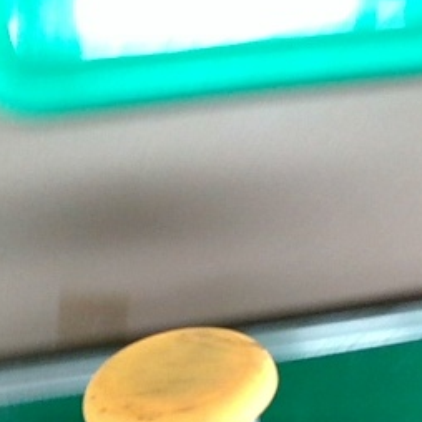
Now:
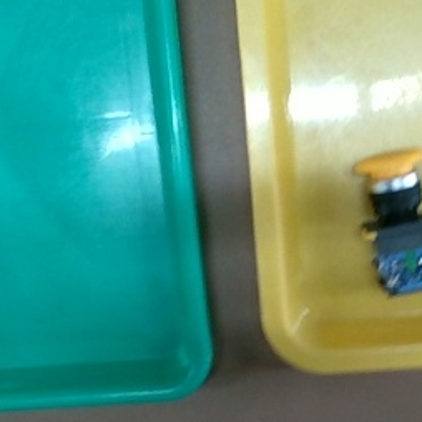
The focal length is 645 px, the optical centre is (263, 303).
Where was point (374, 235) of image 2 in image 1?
out of view
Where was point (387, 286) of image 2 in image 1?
out of view
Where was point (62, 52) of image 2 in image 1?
out of view
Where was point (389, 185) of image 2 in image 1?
out of view
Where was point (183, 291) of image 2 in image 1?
out of view
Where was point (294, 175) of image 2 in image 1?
out of view
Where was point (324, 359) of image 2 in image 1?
out of view
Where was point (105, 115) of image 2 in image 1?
out of view
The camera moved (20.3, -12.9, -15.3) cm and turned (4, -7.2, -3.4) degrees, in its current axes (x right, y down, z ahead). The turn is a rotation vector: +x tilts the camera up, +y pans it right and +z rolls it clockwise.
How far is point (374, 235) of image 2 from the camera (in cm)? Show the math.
Same point in image 1: out of view, so can't triangulate
Depth by eye ≈ 36.3 cm
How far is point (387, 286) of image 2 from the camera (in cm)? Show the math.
Same point in image 1: out of view, so can't triangulate
Depth by eye ≈ 37.1 cm
